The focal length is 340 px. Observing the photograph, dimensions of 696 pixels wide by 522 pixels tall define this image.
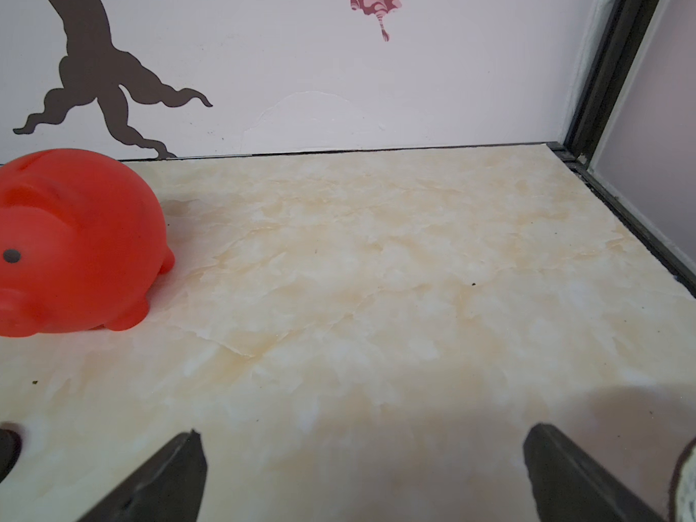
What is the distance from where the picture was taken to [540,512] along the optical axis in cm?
9.1

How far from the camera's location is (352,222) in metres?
0.342

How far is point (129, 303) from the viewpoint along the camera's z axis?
0.247 metres

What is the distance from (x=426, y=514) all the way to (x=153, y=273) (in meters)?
0.228

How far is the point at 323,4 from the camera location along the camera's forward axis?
0.395m

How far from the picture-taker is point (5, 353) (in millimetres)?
248

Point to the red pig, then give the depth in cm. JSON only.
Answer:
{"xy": [48, 246], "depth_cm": 19.8}

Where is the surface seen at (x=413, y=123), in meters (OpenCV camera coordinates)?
(0.091, -0.178, 0.467)

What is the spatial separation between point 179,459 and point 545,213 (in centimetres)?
35.8

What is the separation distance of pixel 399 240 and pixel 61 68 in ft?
1.488

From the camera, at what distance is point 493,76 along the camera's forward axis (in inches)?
17.05

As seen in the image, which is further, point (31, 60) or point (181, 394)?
point (31, 60)

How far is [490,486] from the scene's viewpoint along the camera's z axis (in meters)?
0.173

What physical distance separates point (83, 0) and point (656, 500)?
24.68 inches

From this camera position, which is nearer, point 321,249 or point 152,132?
point 321,249

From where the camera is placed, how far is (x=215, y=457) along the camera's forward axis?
19.2 centimetres

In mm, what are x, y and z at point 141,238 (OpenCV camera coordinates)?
(-139, -14, 240)

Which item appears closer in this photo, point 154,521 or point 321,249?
point 154,521
